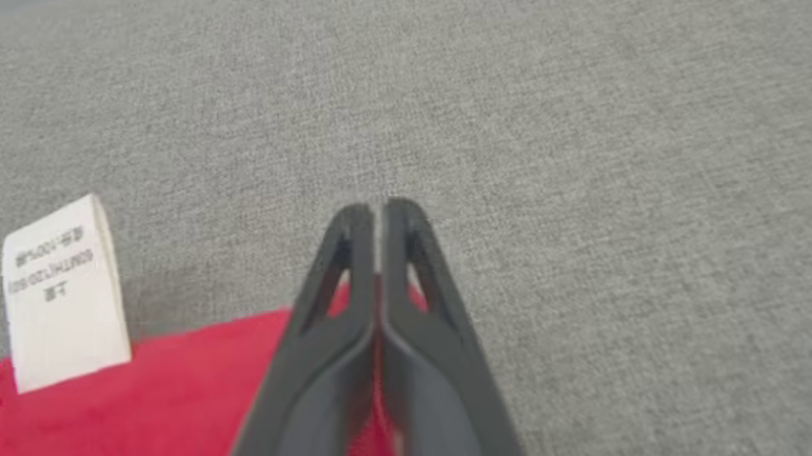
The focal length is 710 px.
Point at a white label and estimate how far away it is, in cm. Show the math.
Pixel: (65, 295)
Edges: (48, 214), (75, 378)
Span in the image = √((75 − 48)² + (378 − 214)²) = 166 px
Physical span ≈ 3.1 cm
Depth = focal length × physical span ÷ span in the image = 710 × 3.1 ÷ 166 = 13.3 cm
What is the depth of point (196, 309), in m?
0.152
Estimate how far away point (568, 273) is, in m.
0.142
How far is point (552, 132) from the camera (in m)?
0.168
